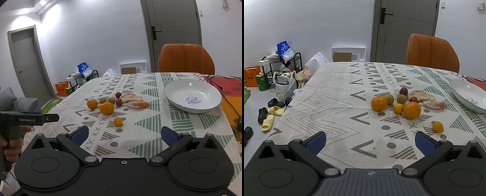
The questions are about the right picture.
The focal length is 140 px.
From the camera's viewpoint, the farther of the empty white plate seen at (x=472, y=95) and the spot at pixel (x=368, y=45) is the spot at pixel (x=368, y=45).
Along the camera's viewing axis, the floor seen at (x=272, y=92) is 1693 mm out.
Along the camera's viewing axis, the spot at pixel (x=471, y=30) is 882 mm out.
Seen from the camera, the spot at pixel (x=336, y=109) lies at a depth of 313 mm.
Measured from the camera, the small yellow citrus seen at (x=398, y=107) is 310 mm away.
The front-to-back separation from the spot at pixel (x=324, y=67) back to the spot at pixel (x=413, y=15) is 928 mm.
